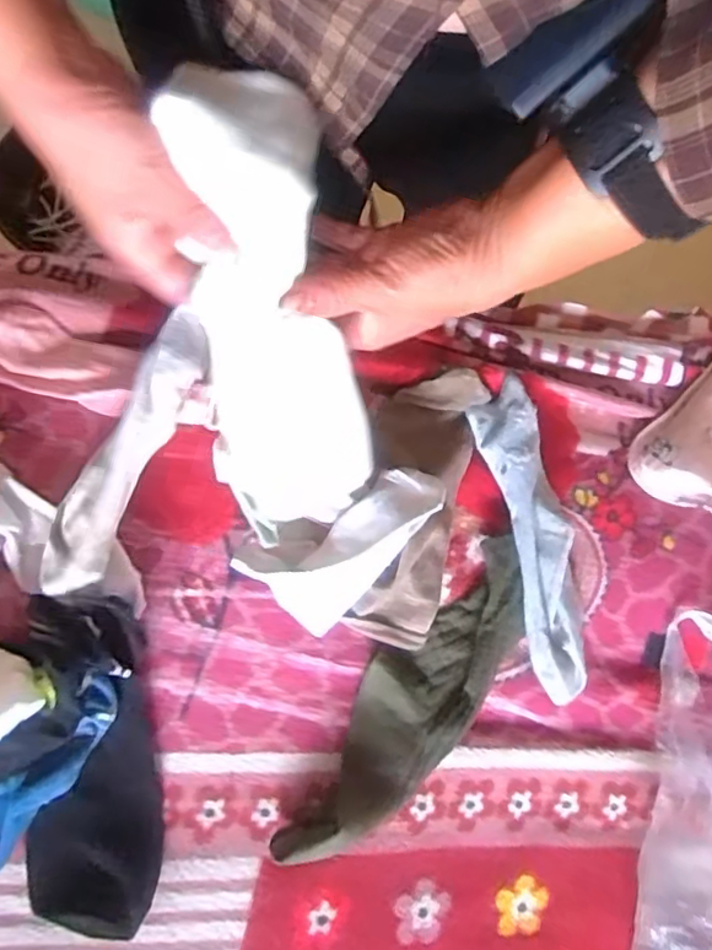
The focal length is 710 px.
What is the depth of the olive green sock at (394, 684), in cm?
50.7
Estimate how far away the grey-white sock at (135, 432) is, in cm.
47.8
